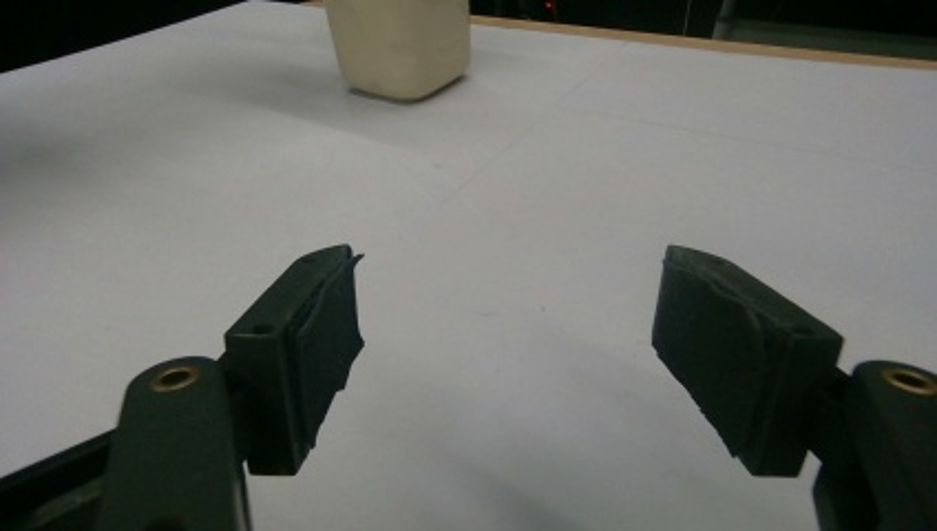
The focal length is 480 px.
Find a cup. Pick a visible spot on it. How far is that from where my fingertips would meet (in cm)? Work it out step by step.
Where the fingertips would meet: at (505, 293), depth ~ 11.2 cm
Cup: at (401, 43), depth ~ 30.4 cm
Ahead = object depth - fingertip depth = 30.4 - 11.2 = 19.2 cm
Right of the fingertips ~ -5.1 cm
Down from the fingertips ~ -14.7 cm
Distance = sqrt(ahead**2 + right**2 + down**2) = sqrt(19.2**2 + (-5.1)**2 + (-14.7)**2) = 24.7 cm
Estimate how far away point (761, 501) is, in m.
0.13
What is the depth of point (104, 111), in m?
0.36
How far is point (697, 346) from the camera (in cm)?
8.7
